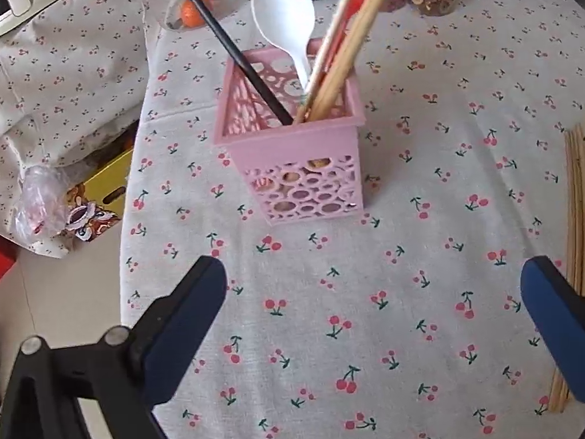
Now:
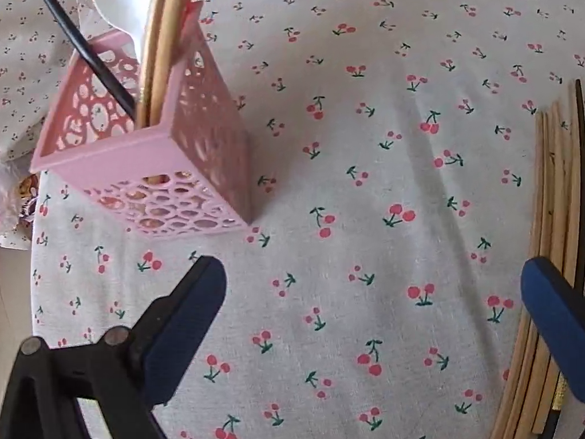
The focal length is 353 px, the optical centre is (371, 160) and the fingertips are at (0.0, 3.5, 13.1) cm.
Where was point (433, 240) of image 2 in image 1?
[502, 219]
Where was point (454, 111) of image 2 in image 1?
[506, 129]
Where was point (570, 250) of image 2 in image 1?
out of view
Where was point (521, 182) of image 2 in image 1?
[558, 180]
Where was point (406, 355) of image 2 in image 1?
[491, 302]
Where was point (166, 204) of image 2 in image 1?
[311, 187]
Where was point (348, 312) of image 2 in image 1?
[446, 271]
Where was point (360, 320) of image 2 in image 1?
[455, 277]
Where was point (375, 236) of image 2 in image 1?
[460, 217]
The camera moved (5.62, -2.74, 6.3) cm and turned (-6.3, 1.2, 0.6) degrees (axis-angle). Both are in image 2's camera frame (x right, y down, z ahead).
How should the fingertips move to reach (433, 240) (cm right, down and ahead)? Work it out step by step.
In image 1: (502, 219)
Lens distortion: small
Corrected for the turn = (502, 219) rotated by (6.3, -1.2, -0.6) degrees = (493, 178)
Disparity in y = 178 − 240 = -62 px
Pixels from centre = 178 − 160 = 18 px
Depth = (focal length × move down − pixels from centre × move ahead) / disparity = (353 × (-2.74) − 18 × 6.3) / (-62) = (-967.22 − 113.4) / (-62) = -1080.62 / (-62) = 17.4 cm
Right of the camera ≈ 3.1 cm
Down from the camera ≈ 4.1 cm
Offset = (right, down, depth) − fingertips = (3.1, 4.1, 17.4) − (0.0, 3.5, 13.1) = (3.1, 0.6, 4.3) cm
Would the fingertips close on that exact spot? no
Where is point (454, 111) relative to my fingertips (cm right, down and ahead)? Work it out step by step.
In image 1: (506, 129)
Lens distortion: too large to triangulate
Estimated depth ≈ 22.4 cm
Right of the camera ≈ 5.4 cm
Down from the camera ≈ -3.2 cm
Offset = (right, down, depth) − fingertips = (5.4, -3.2, 22.4) − (0.0, 3.5, 13.1) = (5.4, -6.7, 9.3) cm
Would the fingertips close on that exact spot? no
